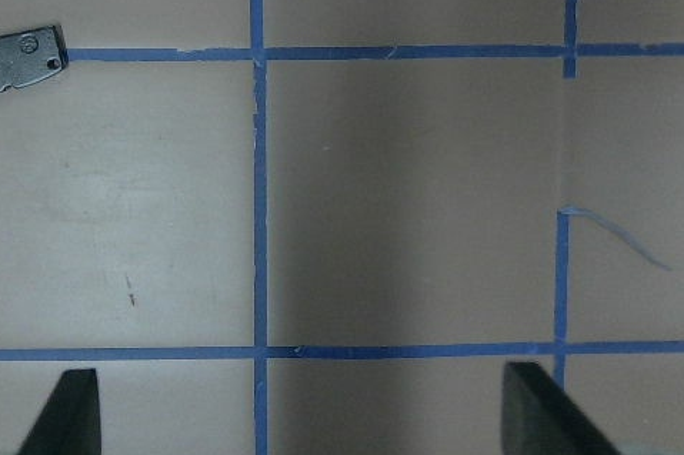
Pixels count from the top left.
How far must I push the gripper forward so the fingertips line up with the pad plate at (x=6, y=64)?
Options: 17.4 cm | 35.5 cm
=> 35.5 cm
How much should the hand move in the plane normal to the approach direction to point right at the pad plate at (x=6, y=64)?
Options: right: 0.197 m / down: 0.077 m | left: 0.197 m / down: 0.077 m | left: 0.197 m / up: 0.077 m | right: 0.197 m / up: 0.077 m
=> left: 0.197 m / up: 0.077 m
